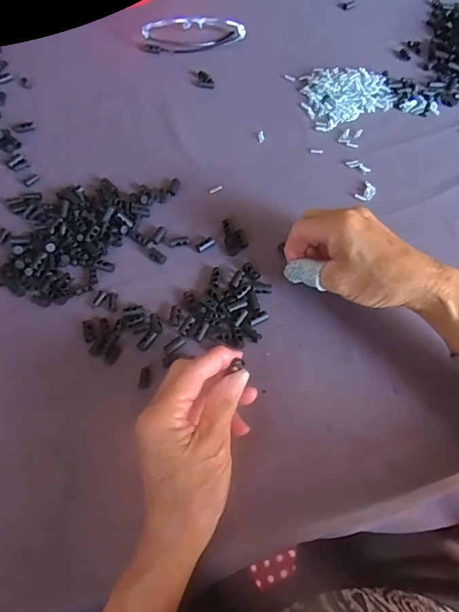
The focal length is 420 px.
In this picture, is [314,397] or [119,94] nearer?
[314,397]

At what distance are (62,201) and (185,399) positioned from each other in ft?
0.863

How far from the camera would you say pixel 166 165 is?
1.522 ft

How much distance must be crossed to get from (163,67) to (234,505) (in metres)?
0.519

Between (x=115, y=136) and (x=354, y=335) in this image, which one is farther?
(x=115, y=136)

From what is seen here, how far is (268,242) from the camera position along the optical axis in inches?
16.43

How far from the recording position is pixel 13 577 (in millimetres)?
288

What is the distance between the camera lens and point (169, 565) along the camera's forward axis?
0.243 metres

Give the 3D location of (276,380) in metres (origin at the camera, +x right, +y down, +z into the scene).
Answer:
(0.039, 0.063, 0.353)

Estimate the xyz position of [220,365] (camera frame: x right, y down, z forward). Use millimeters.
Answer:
(-6, 42, 292)

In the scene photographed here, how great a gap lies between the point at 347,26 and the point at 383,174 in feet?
0.973

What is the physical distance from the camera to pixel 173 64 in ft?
1.790

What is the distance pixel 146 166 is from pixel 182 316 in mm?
192

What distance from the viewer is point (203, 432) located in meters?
0.269

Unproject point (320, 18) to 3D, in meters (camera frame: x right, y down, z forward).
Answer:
(0.134, -0.425, 0.617)

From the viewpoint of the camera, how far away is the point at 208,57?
1.831 feet

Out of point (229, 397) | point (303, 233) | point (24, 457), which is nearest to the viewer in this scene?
point (229, 397)

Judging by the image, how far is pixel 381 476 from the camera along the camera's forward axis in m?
0.330

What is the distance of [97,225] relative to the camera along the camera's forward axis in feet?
1.334

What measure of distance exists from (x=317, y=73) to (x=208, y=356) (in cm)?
44.0

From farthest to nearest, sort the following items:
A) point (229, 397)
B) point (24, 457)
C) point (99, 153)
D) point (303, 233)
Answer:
point (99, 153), point (303, 233), point (24, 457), point (229, 397)

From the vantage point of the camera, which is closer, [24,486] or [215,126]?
[24,486]

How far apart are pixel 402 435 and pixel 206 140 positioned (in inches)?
14.80
